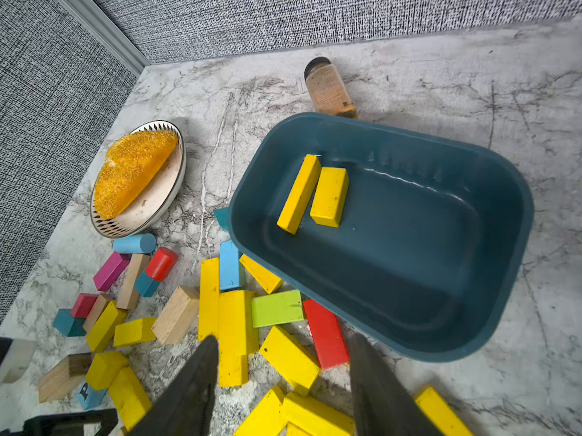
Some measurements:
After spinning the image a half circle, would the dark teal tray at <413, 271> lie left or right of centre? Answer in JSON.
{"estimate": "left"}
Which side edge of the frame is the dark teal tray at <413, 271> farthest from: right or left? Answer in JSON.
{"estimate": "left"}
